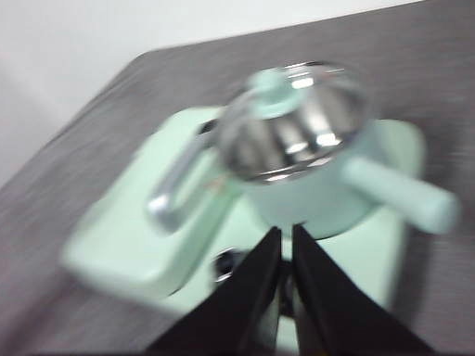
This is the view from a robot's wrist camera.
1. am i left of the lid
(yes/no)
yes
2. How far is the lid beyond where the jaws currently end, along the gripper axis, in inches? Leave out the unit.
9.8
